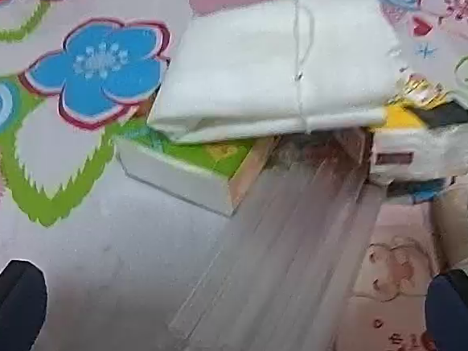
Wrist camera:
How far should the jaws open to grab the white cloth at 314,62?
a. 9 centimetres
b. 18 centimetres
a
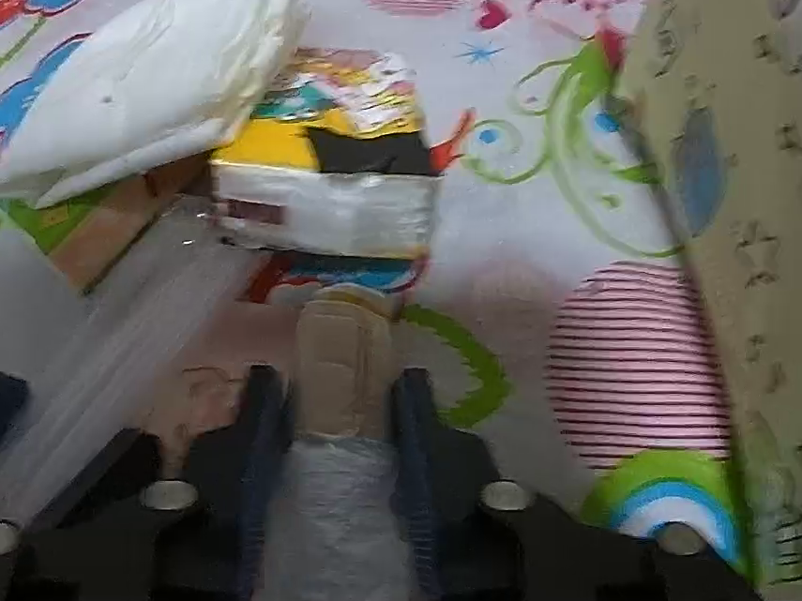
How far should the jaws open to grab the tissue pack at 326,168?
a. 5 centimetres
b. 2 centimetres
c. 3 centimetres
a
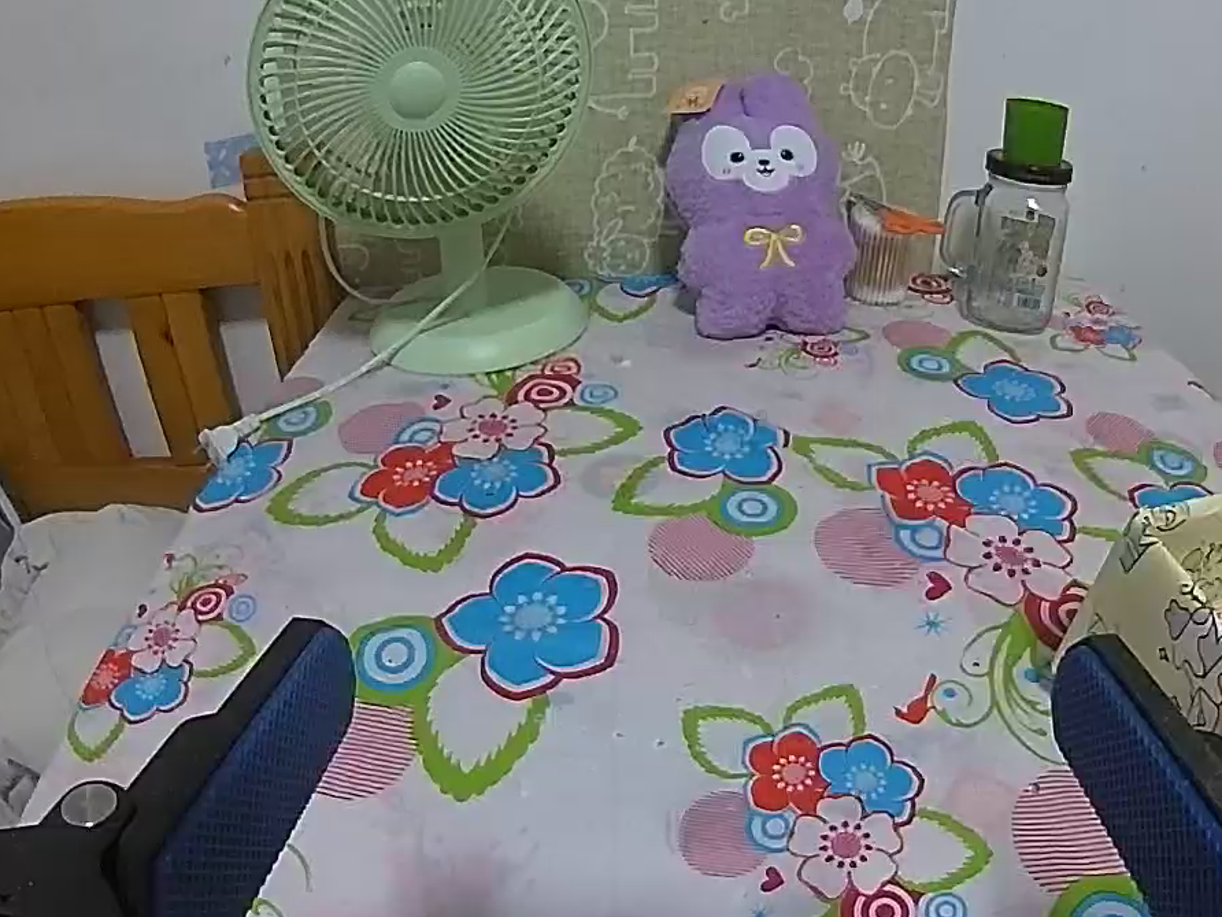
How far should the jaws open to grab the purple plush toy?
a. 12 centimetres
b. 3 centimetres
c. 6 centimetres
a
